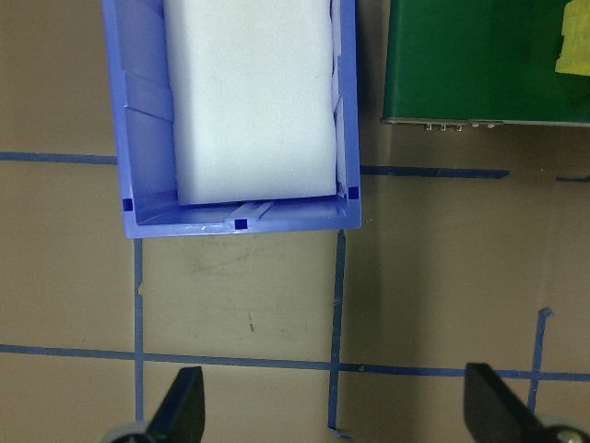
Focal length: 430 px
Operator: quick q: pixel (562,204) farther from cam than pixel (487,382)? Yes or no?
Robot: Yes.
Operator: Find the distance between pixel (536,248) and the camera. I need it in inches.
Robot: Around 19.2 inches.
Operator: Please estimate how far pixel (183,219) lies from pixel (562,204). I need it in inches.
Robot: Around 16.2 inches.
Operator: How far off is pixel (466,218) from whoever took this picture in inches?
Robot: Around 19.1 inches.
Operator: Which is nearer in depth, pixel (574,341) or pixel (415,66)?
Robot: Pixel (415,66).
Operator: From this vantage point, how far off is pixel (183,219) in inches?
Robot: Around 15.4 inches.
